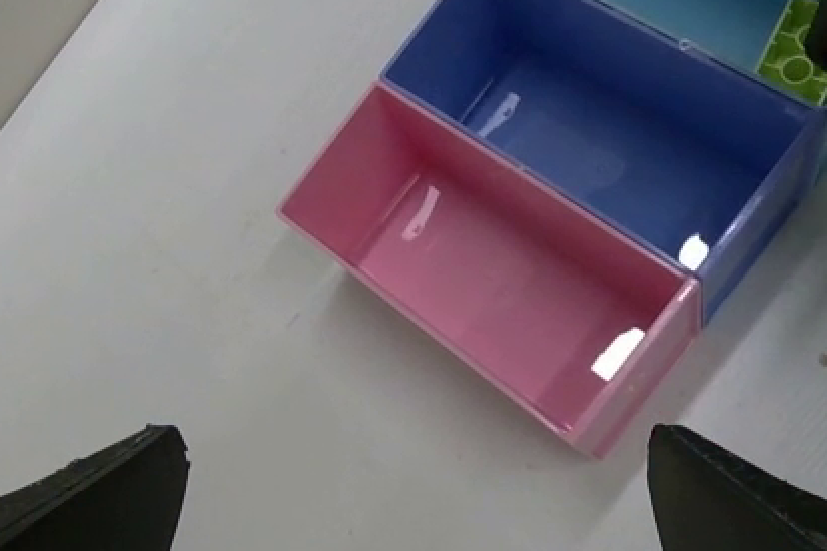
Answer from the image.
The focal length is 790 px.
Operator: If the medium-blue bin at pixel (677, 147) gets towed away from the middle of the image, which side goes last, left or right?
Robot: Left.
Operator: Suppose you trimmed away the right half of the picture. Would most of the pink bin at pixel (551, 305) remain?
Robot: No.
